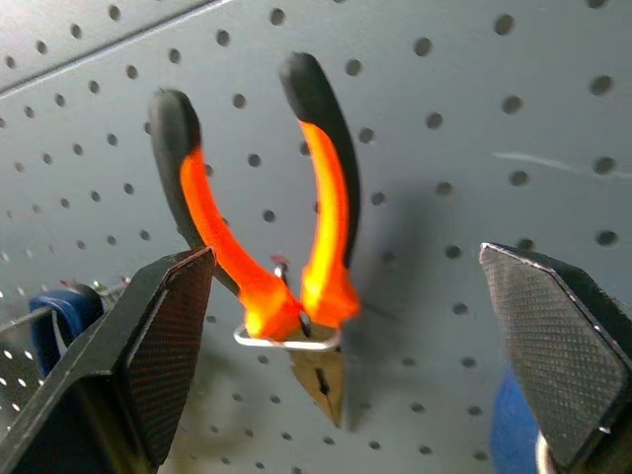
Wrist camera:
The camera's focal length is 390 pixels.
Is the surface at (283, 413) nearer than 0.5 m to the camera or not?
yep
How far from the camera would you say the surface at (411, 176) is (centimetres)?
approx. 16.9 cm
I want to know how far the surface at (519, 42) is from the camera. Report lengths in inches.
approx. 5.6 in
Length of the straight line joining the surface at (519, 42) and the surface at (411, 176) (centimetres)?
approx. 6.3 cm
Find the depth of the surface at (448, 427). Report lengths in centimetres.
approx. 20.6 cm
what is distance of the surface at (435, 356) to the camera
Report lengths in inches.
approx. 7.6 in
